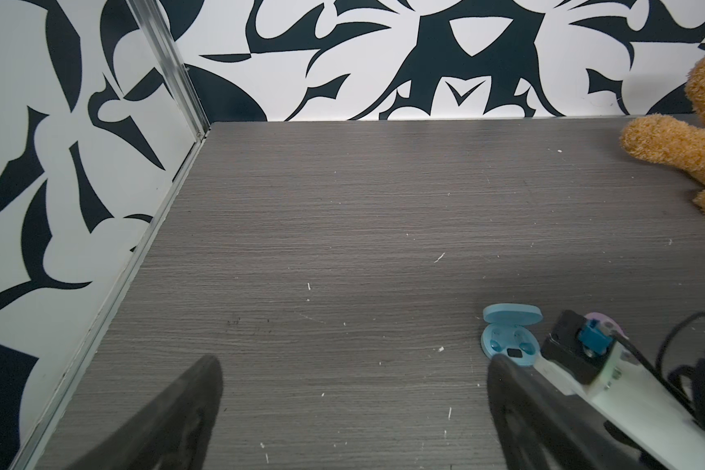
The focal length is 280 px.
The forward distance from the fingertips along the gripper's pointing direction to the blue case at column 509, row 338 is 15.1 centimeters.
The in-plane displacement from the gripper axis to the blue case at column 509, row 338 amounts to 17.8 centimeters right and 16.1 centimeters down.
